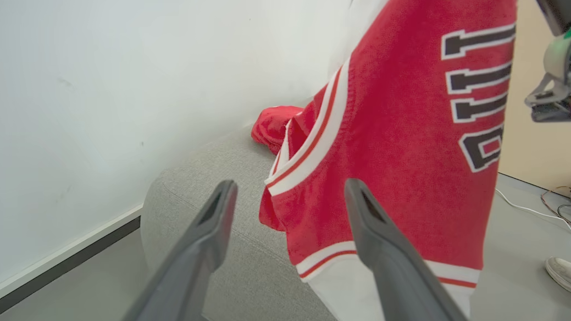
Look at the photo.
**Question:** How far off is the spot at <153, 168> from whoever took this picture?
A) 75.6 centimetres
B) 135.3 centimetres
C) 242.2 centimetres
**Answer:** A) 75.6 centimetres

**Question:** Which is closest to the camera between the spot at <300, 225> and the spot at <3, 290>?
A) the spot at <300, 225>
B) the spot at <3, 290>
**Answer:** A) the spot at <300, 225>

**Question:** Where along the depth axis is the spot at <166, 186>, counting from the camera?
A) 47.5 centimetres
B) 85.6 centimetres
**Answer:** A) 47.5 centimetres

**Question:** I'd like the distance from the camera to the spot at <565, 238>.
A) 103.6 centimetres
B) 11.9 centimetres
C) 50.3 centimetres
D) 24.4 centimetres
**Answer:** A) 103.6 centimetres

